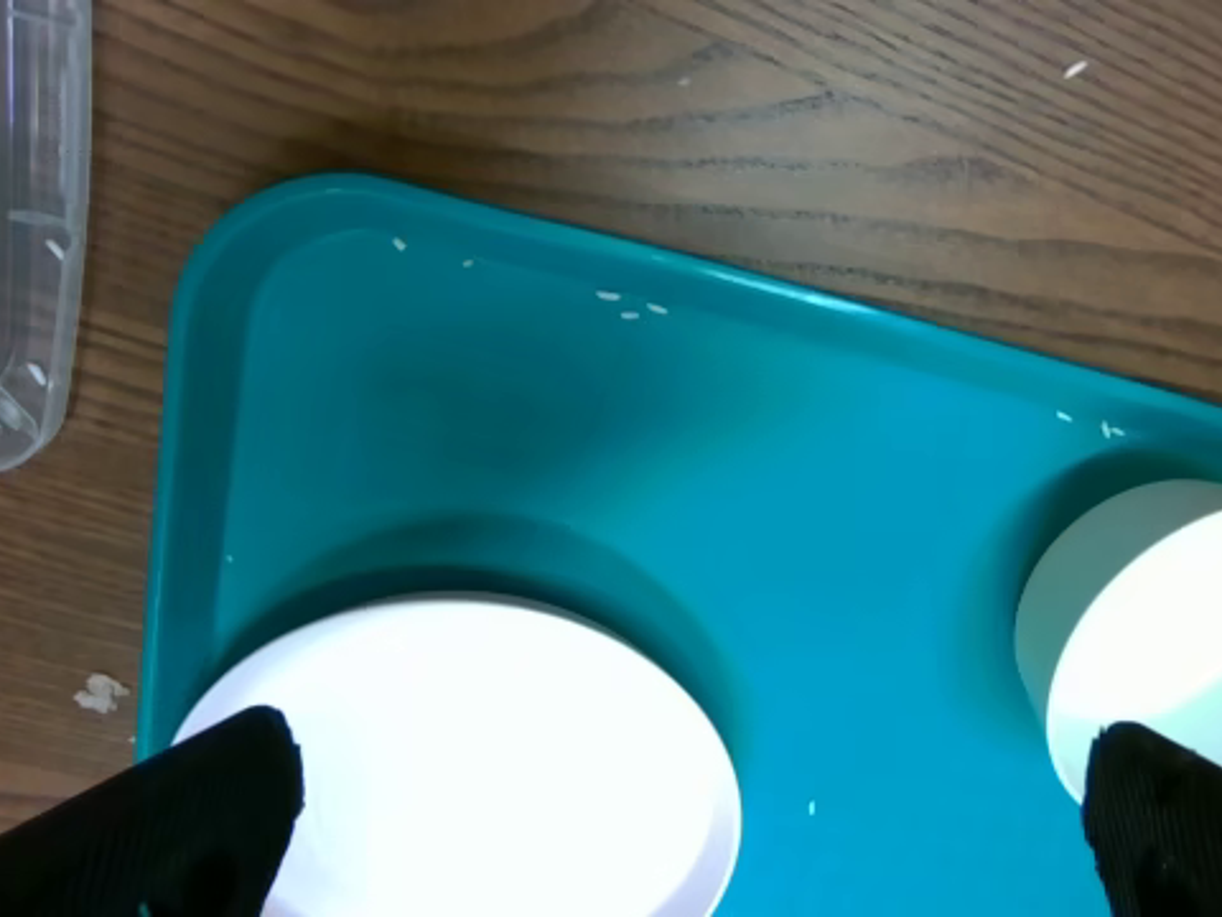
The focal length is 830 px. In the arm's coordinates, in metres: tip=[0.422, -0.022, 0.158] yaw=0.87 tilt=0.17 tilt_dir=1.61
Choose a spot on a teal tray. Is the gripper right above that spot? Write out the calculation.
Teal tray: at (762, 469)
Going straight down, the gripper lands at: (625, 393)
Error right in the image ~ 0.043 m
Error up in the image ~ -0.026 m
Image right, in the arm's axes = (cos(yaw), sin(yaw)) = (cos(0.87), sin(0.87)) = (0.645, 0.764)
Image up, in the arm's axes = (-sin(yaw), cos(yaw)) = (-0.764, 0.645)
Move = error right * image right + error up * image up = 0.043 * (0.645, 0.764) + (-0.026) * (-0.764, 0.645) = (0.048, 0.016) m
New position = tip + move = (0.422, -0.022) + (0.048, 0.016) = (0.470, -0.006) m
Length of the move = sqrt(0.048**2 + 0.016**2) = 0.051 m
Lined up (within 0.02 m)? 0.051 >= 0.02, so no
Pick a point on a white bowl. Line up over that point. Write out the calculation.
White bowl: at (1220, 612)
Going straight down, the gripper lands at: (625, 393)
Error right in the image ~ 0.205 m
Error up in the image ~ -0.081 m
Image right, in the arm's axes = (cos(yaw), sin(yaw)) = (cos(0.87), sin(0.87)) = (0.645, 0.764)
Image up, in the arm's axes = (-sin(yaw), cos(yaw)) = (-0.764, 0.645)
Move = error right * image right + error up * image up = 0.205 * (0.645, 0.764) + (-0.081) * (-0.764, 0.645) = (0.194, 0.104) m
New position = tip + move = (0.422, -0.022) + (0.194, 0.104) = (0.616, 0.082) m
Length of the move = sqrt(0.194**2 + 0.104**2) = 0.220 m
Lined up before the move (within 0.02 m)? 0.220 >= 0.02, so no
